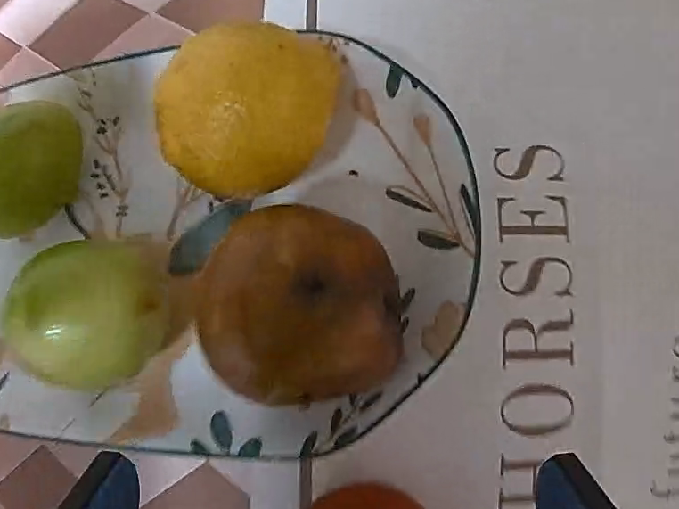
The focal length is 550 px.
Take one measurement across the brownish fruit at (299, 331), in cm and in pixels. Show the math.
True span ≈ 5.5 cm
Edge pixels: (292, 204), (303, 402)
Span in pixels = sqrt((303 - 292)^2 + (402 - 204)^2) = 198 px
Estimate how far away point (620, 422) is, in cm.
18.9
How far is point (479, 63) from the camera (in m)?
0.210
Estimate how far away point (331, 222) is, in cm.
15.5
